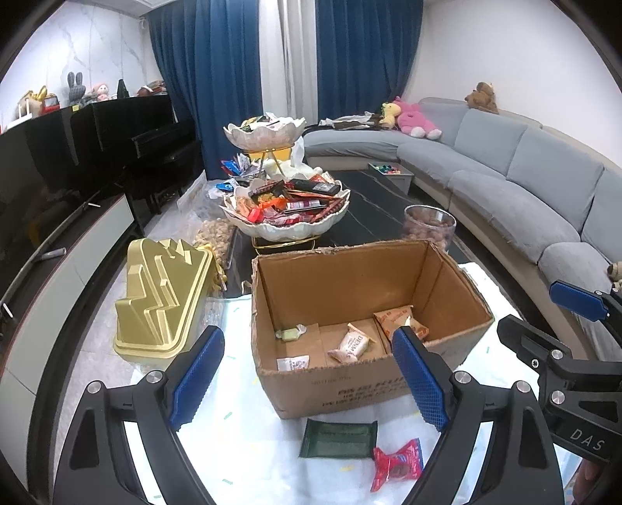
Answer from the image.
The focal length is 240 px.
- How far away does the gold mountain-shaped container at [163, 299] sit from the point where this was shot, in centimeters? Just the number.
= 25.6
- Which one's nearer, the dark green packet at [338, 439] or the two-tier shell bowl at [288, 229]?
= dark green packet
- From where this photo was taken, how far away is the beige packet at [350, 346], in centimeters? Just the number.
= 30.7
- Please report the distance between the lens and the point at [473, 124]. Give it in centimeters. Just the number.
= 138.6
- So how much further back is the point at [283, 226] than the point at [387, 364], then, in centimeters? Just the number.
= 28.2
- Does the gap between the lens and the open cardboard box at [350, 280] exceed 50cm? True or false?
= false
- depth from camera for the white cloth at [249, 447]
Give it in centimeters. Just the number.
= 22.5
